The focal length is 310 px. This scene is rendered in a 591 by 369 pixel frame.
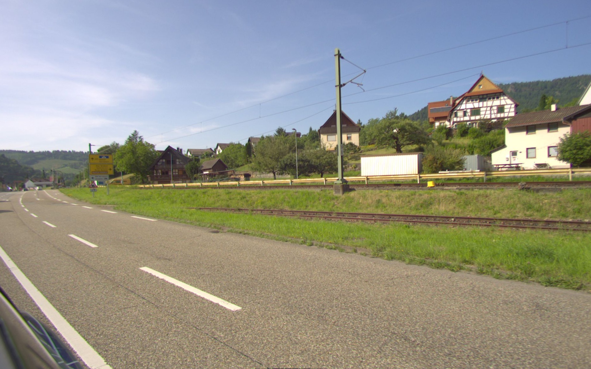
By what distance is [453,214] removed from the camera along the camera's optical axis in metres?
11.7

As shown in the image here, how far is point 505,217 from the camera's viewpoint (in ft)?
33.2

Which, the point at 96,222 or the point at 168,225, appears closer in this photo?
the point at 168,225

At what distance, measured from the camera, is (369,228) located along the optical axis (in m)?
9.94

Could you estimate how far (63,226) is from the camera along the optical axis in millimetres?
12708

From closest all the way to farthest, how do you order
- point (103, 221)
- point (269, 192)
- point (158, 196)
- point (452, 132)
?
point (103, 221)
point (269, 192)
point (158, 196)
point (452, 132)

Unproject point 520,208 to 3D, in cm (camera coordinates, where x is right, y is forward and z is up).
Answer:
(807, 1080, -86)

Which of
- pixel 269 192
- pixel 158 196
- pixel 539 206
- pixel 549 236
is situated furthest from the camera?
pixel 158 196

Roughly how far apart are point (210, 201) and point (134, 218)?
20.8 feet

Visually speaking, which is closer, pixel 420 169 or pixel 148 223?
pixel 148 223

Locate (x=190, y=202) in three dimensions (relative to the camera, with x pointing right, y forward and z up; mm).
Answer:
(-7415, 22758, -1369)

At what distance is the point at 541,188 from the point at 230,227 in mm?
11945

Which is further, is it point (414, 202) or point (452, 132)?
point (452, 132)

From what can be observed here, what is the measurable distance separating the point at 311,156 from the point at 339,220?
29.8m

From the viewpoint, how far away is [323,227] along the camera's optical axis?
9.35 metres

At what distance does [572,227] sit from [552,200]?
99.7 inches

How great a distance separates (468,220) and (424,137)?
41113mm

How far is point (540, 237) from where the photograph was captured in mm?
7256

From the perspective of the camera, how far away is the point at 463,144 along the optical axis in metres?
50.3

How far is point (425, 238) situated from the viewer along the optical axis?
308 inches

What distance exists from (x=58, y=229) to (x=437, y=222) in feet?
44.2

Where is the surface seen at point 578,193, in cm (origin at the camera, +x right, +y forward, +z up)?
(978, 1044, -35)

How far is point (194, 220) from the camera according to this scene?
12515 millimetres
